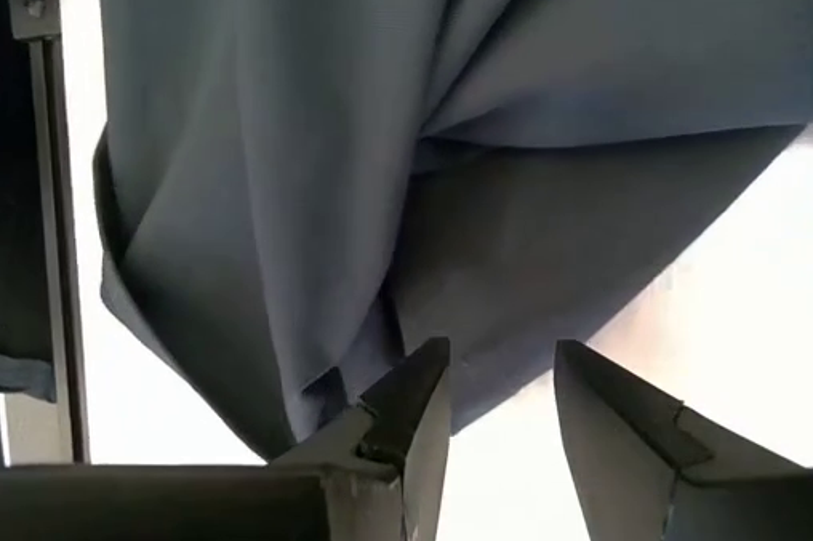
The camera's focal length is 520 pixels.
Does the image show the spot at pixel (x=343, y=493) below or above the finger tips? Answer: below
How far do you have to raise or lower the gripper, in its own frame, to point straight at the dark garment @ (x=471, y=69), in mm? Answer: 58 mm up
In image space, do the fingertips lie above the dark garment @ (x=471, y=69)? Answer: no
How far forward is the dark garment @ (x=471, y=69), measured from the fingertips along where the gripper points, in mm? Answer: around 36 mm
